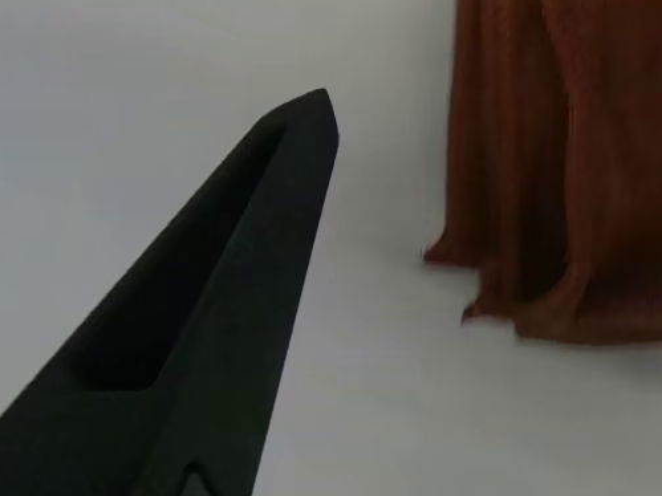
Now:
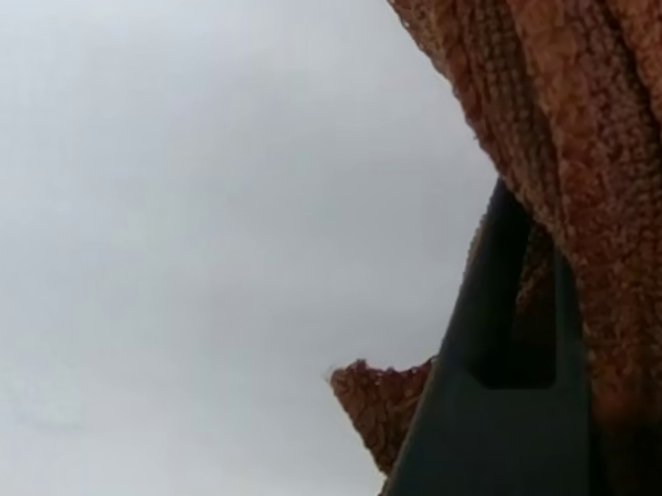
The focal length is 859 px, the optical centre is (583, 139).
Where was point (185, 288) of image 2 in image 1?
[375, 137]
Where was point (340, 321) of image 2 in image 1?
hidden
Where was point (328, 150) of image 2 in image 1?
hidden
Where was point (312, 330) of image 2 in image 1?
hidden
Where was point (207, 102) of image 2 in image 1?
out of view
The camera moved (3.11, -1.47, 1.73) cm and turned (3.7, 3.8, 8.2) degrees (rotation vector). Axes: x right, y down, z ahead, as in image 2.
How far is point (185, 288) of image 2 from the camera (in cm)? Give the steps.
Same point in image 1: (375, 137)
Lens distortion: small
With the camera's turn undone = (375, 137) rotated by (-3.7, -3.8, -8.2) degrees = (319, 227)
Parallax in x = 319 − 185 = 134 px
Pixels from centre = 319 − 583 = -264 px
Depth = (focal length × move right − pixels from centre × move ahead) / parallax = (859 × 3.11 − (-264) × 1.73) / 134 = (2671.49 − (-456.72)) / 134 = 3128.21 / 134 = 23.3 cm
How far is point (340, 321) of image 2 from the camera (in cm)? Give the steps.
Same point in image 1: hidden, so can't triangulate
Estimated depth ≈ 23.1 cm
